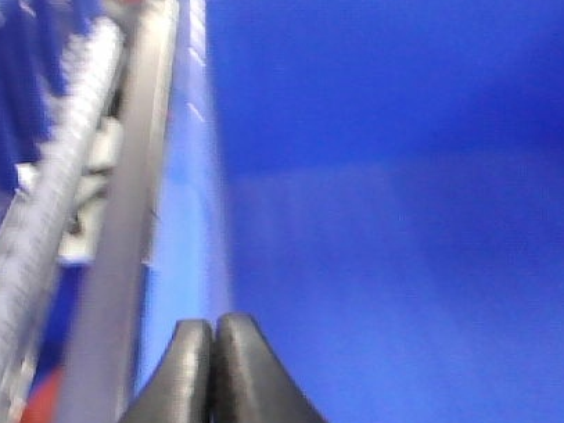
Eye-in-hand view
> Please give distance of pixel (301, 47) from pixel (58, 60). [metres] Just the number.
0.343
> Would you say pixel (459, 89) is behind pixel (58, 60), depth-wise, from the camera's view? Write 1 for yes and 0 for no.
0
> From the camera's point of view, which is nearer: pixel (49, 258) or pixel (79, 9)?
pixel (49, 258)
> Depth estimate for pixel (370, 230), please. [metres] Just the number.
0.483
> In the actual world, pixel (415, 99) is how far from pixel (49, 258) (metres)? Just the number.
0.309
